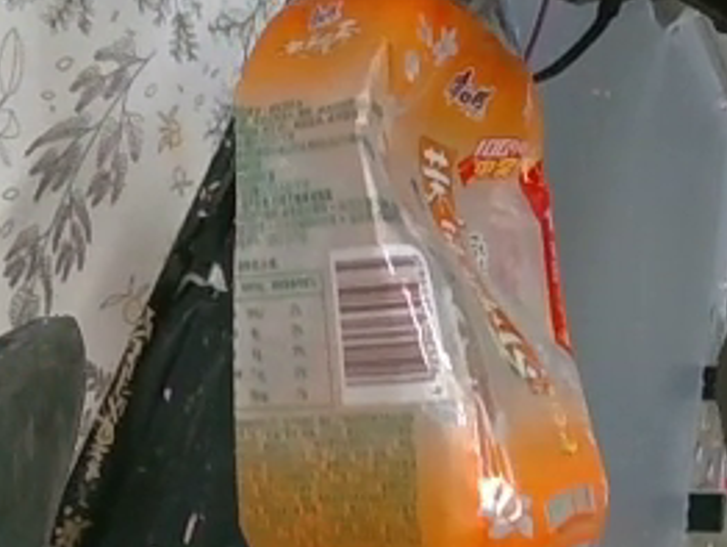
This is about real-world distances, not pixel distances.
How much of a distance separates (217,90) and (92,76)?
6.0cm

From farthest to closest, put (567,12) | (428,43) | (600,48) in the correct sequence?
(600,48)
(567,12)
(428,43)

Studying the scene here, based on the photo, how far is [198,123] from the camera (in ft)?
1.280

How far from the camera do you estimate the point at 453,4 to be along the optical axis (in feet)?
0.839

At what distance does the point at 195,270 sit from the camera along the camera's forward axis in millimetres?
394

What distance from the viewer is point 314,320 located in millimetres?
232

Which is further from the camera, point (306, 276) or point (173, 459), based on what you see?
point (173, 459)

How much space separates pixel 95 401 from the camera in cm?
34.2

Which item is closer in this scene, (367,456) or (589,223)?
(367,456)

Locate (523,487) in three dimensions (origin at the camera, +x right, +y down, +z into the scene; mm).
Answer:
(34, 46, 236)

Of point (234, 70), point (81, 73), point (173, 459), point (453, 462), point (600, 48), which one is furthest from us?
point (600, 48)

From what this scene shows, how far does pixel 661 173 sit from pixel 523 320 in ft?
1.892

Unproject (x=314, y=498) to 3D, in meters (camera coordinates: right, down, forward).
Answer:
(-0.010, 0.047, 0.232)

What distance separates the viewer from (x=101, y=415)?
1.192ft

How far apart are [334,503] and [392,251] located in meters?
0.054

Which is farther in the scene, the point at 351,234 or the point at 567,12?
the point at 567,12

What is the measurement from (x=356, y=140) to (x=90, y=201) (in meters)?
0.144

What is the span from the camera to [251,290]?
238 mm

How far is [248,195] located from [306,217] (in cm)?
1.6

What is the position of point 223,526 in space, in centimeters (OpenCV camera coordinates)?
(-4.9, 8.8, 39.1)

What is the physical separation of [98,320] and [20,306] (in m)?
0.029

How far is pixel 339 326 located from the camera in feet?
0.752

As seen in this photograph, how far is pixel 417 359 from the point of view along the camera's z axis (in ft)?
0.736
